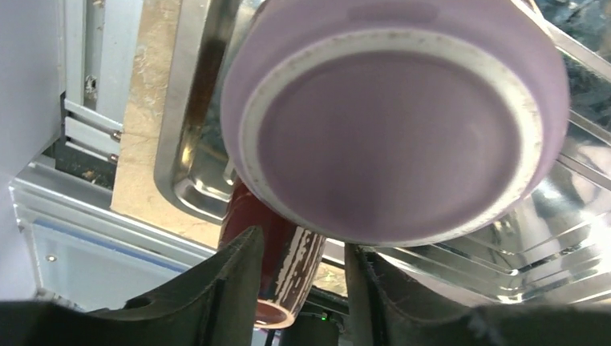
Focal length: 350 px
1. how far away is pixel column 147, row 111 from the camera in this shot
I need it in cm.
20.3 centimetres
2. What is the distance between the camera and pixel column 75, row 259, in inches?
14.5 inches
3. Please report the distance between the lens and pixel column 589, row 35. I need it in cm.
13.1 centimetres
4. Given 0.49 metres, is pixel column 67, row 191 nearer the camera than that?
yes
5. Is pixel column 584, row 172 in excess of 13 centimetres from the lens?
yes
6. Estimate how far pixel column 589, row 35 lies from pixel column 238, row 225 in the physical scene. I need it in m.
0.163 metres
